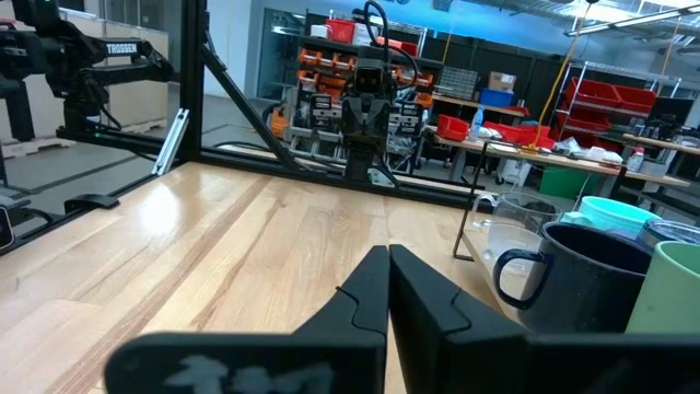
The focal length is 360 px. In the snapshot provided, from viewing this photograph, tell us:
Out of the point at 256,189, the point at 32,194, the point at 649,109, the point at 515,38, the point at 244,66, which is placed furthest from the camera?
the point at 244,66

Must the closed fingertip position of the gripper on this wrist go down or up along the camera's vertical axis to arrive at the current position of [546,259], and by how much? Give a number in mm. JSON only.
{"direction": "down", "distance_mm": 36}

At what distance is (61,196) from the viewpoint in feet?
7.57

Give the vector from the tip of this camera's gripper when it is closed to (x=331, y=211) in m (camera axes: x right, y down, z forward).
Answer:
(-0.045, 0.006, 0.517)

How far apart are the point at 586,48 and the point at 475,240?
16.861ft

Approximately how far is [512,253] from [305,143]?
210.7 cm

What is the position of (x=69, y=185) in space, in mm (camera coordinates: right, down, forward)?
(-1995, -88, 2472)

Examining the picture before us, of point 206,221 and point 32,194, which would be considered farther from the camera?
point 32,194

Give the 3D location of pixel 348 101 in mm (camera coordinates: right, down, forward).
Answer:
(-5, -152, 556)

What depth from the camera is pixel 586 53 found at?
4.38 m

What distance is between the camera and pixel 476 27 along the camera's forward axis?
13.957 ft

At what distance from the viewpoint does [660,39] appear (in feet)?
13.88

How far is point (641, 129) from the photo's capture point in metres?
3.69

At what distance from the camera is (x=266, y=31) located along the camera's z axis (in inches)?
189.57

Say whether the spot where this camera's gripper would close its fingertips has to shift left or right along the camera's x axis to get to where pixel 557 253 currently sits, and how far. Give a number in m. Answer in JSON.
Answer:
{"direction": "right", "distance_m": 0.163}

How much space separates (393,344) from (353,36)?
2.37m

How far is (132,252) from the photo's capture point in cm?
40.4

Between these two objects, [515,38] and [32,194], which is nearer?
[32,194]

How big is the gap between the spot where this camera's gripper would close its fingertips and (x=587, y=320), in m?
0.26

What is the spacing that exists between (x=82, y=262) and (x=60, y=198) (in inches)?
98.01

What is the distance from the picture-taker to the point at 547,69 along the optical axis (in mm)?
3801

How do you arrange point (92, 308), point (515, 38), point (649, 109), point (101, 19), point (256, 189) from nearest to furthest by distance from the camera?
1. point (92, 308)
2. point (256, 189)
3. point (101, 19)
4. point (649, 109)
5. point (515, 38)

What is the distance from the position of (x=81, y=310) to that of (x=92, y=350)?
55mm

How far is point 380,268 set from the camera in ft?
0.28

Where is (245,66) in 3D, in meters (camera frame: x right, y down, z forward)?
(-1.485, -1.850, 4.942)

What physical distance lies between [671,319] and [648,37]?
566.2 cm

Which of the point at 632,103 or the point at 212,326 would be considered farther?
the point at 632,103
